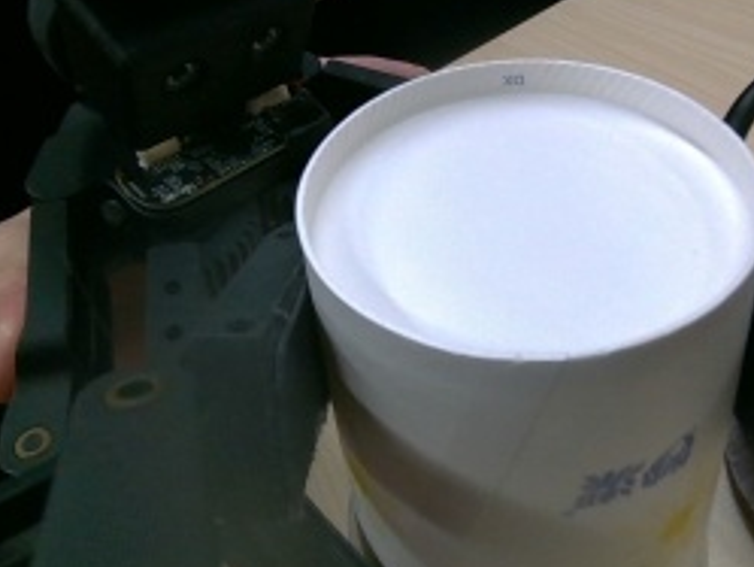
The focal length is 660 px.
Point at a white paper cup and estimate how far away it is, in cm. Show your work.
Location: (537, 201)
Opposite edges: (322, 322), (746, 322)
Size in pixels = 746 - 322 = 424 px
Actual size ≈ 4.7 cm
Distance = focal length · actual size / size in pixels = 660 · 4.7 / 424 = 7.3 cm
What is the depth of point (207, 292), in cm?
12.5
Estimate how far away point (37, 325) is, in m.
0.110
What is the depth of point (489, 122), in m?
0.089
